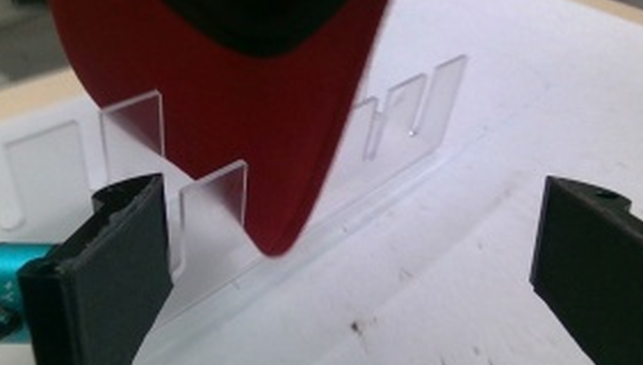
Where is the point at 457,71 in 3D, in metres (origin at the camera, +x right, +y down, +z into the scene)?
(0.075, -0.061, 0.277)

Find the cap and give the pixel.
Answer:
[242,44]

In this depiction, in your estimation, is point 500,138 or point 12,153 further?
point 500,138

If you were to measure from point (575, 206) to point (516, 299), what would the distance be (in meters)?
0.16

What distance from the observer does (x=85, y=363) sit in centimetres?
6.4

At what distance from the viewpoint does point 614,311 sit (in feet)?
0.26

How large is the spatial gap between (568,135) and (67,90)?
0.36 m

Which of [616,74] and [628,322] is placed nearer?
[628,322]

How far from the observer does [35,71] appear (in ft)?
4.91

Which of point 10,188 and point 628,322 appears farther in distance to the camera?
point 10,188

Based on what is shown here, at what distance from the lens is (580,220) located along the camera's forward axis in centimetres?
8.9

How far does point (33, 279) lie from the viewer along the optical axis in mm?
61

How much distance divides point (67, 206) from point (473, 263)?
19.6 cm

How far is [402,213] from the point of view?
275 millimetres

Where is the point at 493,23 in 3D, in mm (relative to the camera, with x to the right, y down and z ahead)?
(166, -153, 483)

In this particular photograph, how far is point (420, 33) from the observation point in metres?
0.45

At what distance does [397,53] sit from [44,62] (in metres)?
1.50

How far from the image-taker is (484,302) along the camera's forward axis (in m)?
0.23
